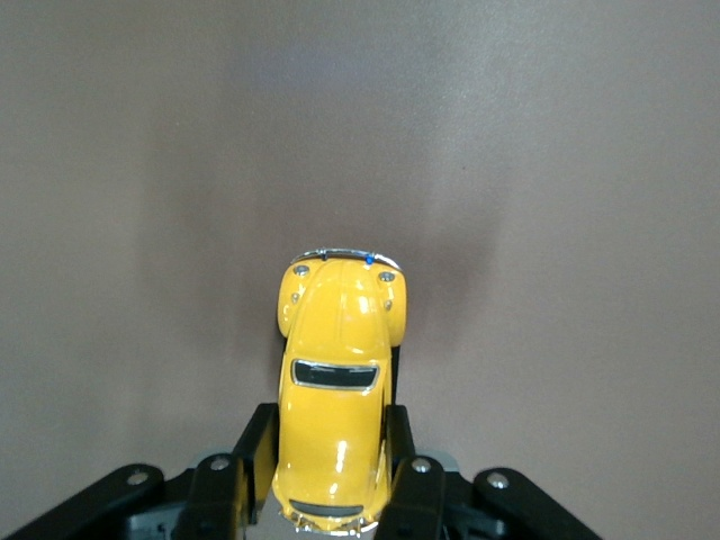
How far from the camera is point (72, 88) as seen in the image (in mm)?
162

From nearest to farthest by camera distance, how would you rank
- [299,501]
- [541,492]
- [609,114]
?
1. [541,492]
2. [299,501]
3. [609,114]

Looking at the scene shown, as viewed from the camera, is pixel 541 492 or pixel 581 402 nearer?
pixel 541 492

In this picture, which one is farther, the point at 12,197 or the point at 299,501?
the point at 12,197

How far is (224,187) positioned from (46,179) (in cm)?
6.8

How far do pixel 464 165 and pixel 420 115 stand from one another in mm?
25

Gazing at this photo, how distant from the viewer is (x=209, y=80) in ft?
0.532

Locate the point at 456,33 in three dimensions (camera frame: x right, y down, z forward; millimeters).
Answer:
(35, -89, 161)

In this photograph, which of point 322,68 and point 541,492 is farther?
point 322,68

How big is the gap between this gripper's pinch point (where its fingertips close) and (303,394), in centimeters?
3.0

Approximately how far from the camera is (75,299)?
0.557 feet

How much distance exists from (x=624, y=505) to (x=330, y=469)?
13.1cm

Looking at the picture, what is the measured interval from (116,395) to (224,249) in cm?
7.4

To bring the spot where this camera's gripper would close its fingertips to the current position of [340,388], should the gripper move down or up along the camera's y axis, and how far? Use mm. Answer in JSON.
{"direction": "up", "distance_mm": 22}

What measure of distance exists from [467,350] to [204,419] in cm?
10.9

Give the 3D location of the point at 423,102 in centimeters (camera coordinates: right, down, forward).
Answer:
(2.3, -6.3, 16.3)

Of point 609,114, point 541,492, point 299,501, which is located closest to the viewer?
point 541,492

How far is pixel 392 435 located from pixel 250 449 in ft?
0.141

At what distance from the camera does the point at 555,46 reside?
161 mm

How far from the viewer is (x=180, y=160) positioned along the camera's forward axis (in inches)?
6.50

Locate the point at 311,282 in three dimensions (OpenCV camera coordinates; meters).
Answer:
(-0.018, 0.004, 0.151)

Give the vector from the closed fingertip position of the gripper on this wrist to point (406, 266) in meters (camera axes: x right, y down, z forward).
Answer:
(0.028, -0.062, 0.006)

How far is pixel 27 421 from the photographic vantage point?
174 millimetres

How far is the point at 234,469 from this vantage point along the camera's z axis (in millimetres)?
114

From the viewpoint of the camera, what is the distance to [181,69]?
16.2cm

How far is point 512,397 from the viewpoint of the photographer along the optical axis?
0.575 ft

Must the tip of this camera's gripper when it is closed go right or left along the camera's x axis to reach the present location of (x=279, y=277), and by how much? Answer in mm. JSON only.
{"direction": "left", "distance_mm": 22}
